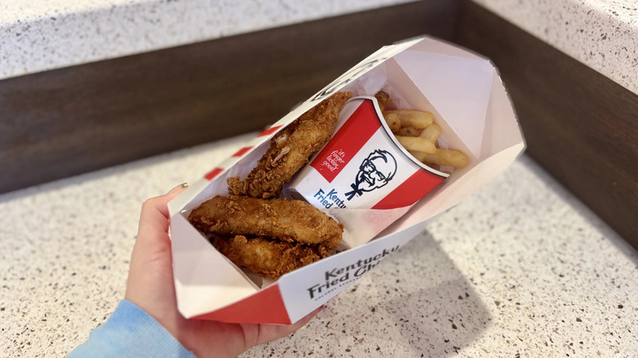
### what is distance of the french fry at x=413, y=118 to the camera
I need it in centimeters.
38.7 centimeters

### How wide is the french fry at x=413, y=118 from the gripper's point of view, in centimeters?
0.9 centimeters

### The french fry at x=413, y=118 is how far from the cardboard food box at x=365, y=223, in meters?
0.069 meters

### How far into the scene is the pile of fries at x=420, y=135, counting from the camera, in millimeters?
394 millimeters

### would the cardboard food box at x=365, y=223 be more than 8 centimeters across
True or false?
true

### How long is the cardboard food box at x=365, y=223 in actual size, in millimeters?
226 millimeters

